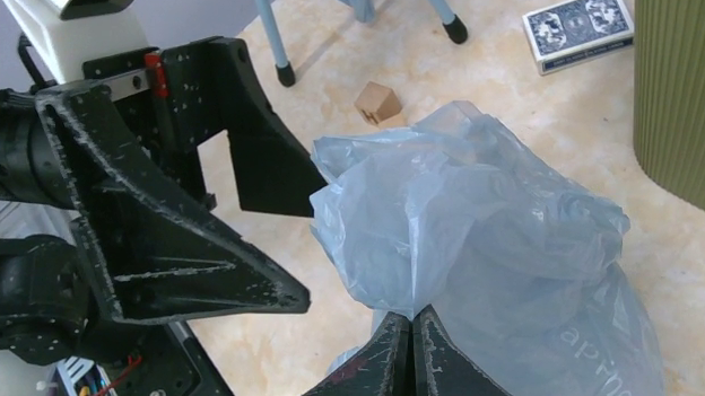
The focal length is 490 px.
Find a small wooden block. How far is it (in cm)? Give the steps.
Position in the image: (377, 102)
Edge pixels: (365, 87), (389, 118)
Size in pixels = sqrt((389 - 365)^2 + (118 - 87)^2) = 39 px
Real size: about 3.9 cm
Depth = focal length * real size / size in pixels = 490 * 3.9 / 39 = 49.0 cm
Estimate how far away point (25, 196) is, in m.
0.24
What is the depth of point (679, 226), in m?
0.37
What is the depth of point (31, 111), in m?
0.22
